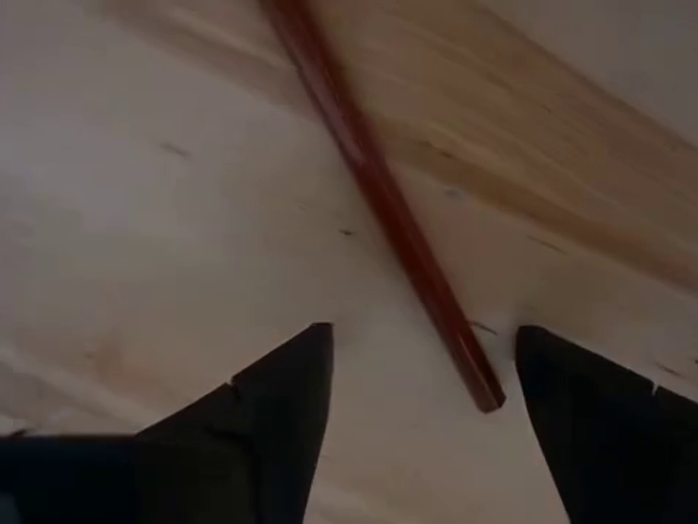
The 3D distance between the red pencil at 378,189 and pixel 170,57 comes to 4.8 centimetres.
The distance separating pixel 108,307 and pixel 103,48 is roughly 5.8 centimetres.
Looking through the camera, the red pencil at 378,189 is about 9.5 centimetres away.
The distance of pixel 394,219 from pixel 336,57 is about 3.3 centimetres.
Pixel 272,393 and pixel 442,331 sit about 4.7 centimetres from each other.
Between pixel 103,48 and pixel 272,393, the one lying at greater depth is pixel 103,48.
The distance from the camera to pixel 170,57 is 9.5 centimetres.
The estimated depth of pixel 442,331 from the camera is 10.4 centimetres.
